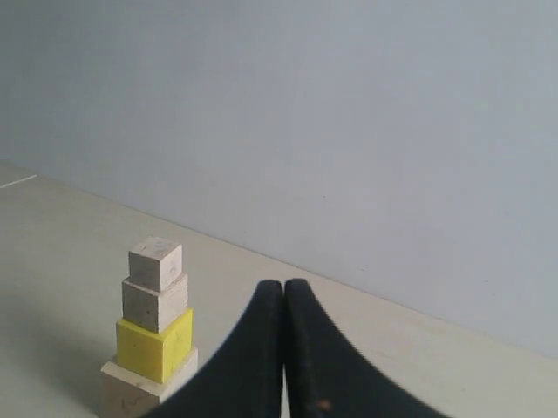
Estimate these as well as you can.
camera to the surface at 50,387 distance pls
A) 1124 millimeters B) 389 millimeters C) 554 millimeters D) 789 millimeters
C) 554 millimeters
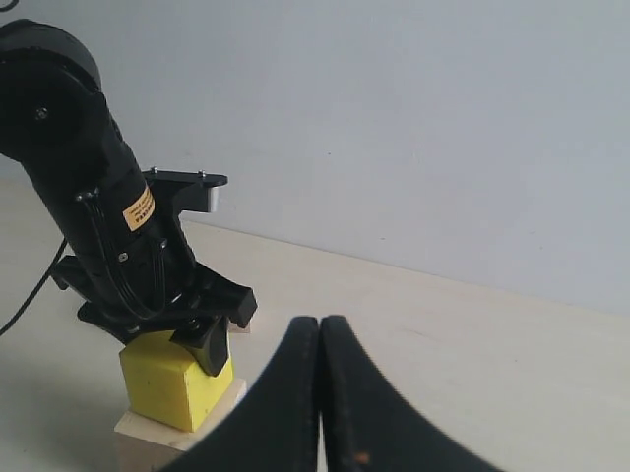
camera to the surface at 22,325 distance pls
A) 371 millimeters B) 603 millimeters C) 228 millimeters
B) 603 millimeters
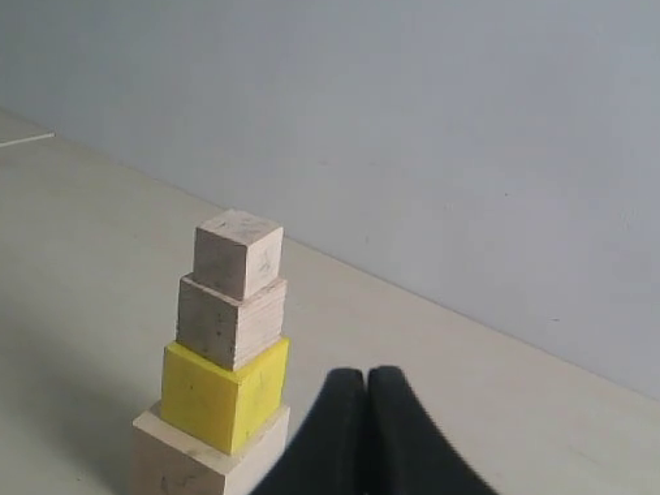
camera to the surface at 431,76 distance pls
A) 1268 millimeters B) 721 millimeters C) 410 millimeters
B) 721 millimeters
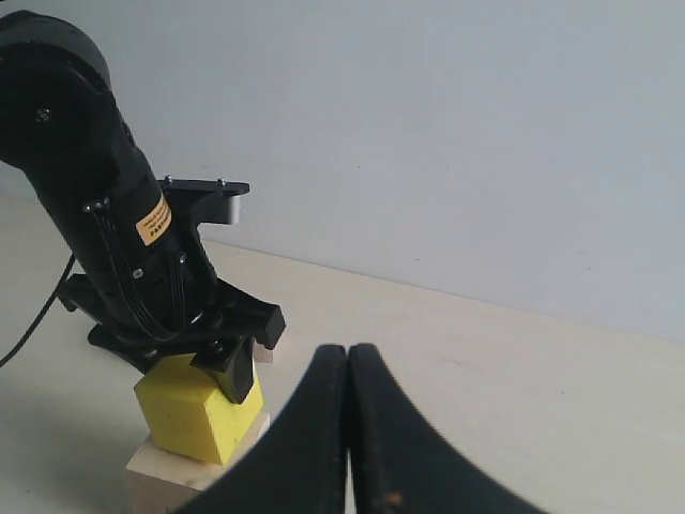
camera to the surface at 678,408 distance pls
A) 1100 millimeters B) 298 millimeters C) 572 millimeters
C) 572 millimeters
